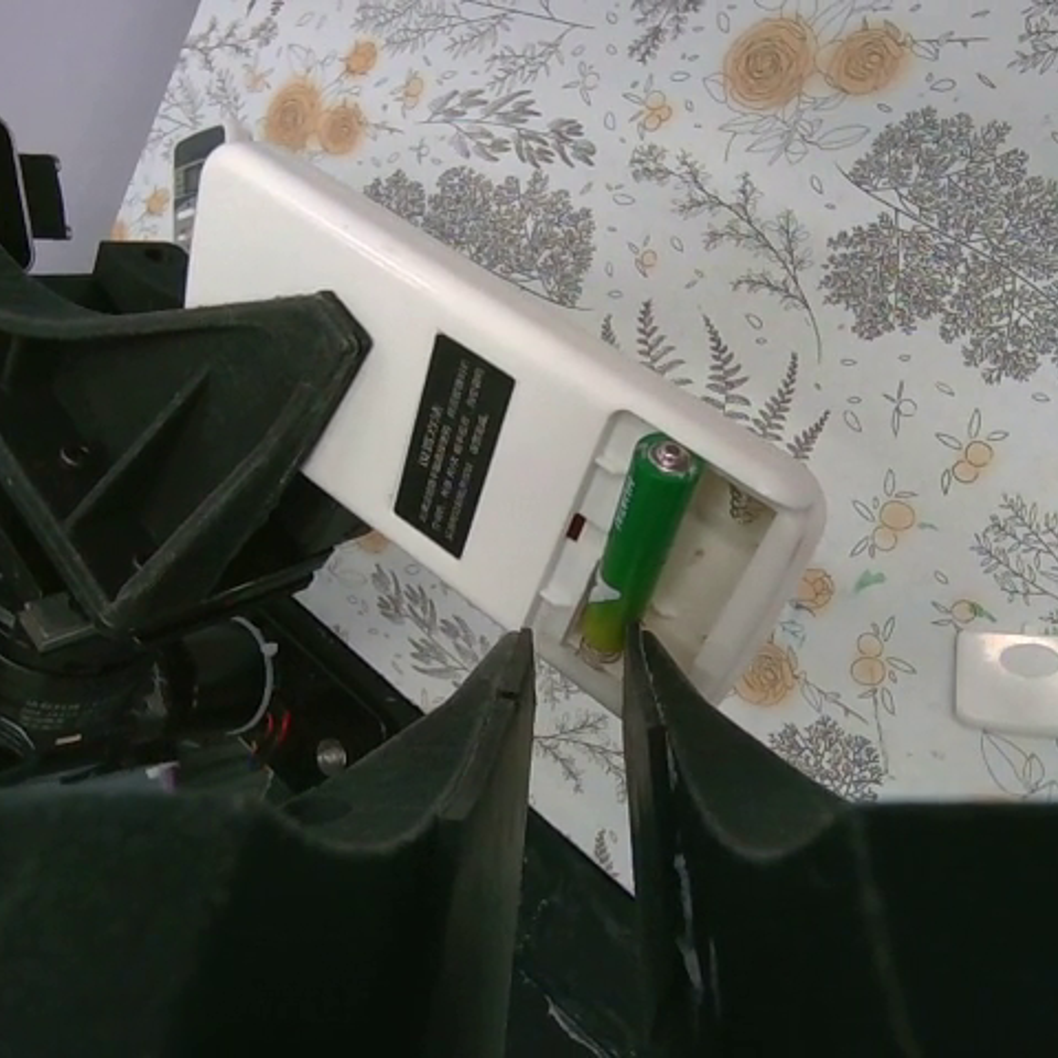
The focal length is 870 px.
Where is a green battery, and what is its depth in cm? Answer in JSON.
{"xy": [642, 530], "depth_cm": 13.1}
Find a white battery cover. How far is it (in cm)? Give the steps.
Pixel: (1030, 682)
Edge pixels: (1028, 736), (1035, 634)
Apparent size = √((1035 - 1028)² + (736 - 634)²) = 102 px
Real size ≈ 3.6 cm
Distance = focal length × real size / apparent size = 870 × 3.6 / 102 = 30.7 cm
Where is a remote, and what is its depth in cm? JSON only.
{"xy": [333, 256], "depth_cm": 14.8}
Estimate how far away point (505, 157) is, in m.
0.422
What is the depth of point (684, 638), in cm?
14.3
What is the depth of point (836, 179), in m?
0.347
